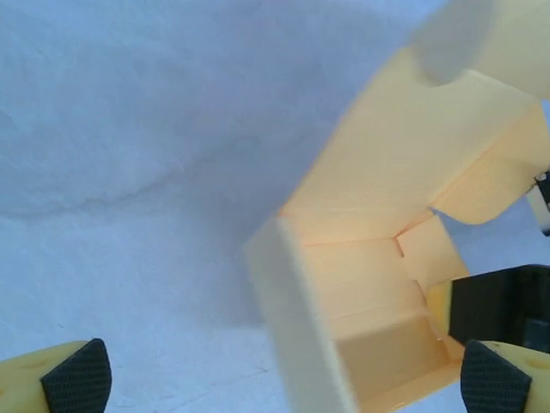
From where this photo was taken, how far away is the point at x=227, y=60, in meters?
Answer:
0.363
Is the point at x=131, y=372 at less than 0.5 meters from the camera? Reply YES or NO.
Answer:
YES
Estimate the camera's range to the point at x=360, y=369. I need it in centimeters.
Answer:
24.9
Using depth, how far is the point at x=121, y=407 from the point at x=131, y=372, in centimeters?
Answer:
2.0
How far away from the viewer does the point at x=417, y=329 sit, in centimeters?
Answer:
28.8
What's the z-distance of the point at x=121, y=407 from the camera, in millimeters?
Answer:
255
